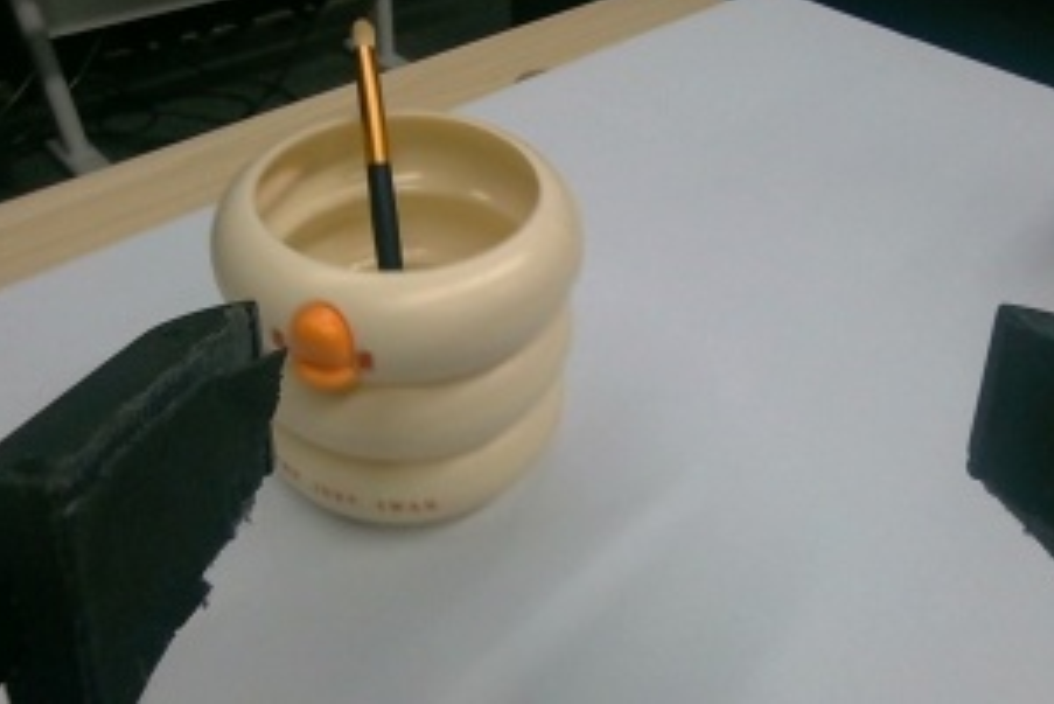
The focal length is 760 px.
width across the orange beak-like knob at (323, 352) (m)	0.015
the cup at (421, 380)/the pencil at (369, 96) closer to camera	cup
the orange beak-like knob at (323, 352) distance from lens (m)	0.182
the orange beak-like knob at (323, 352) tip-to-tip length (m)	0.022
